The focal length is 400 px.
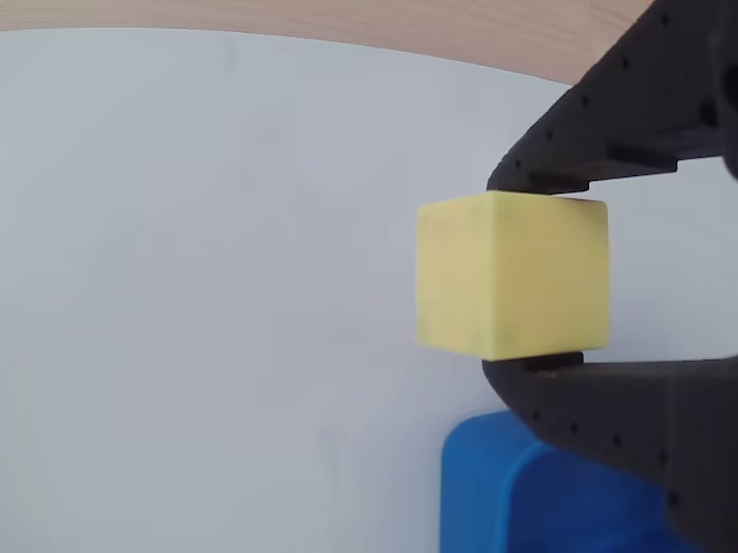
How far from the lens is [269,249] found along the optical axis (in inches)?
8.36

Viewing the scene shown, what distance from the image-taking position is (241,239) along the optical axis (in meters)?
0.209

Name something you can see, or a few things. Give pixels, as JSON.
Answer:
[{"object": "yellow cube", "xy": [511, 272]}, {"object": "bin", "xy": [495, 491]}]
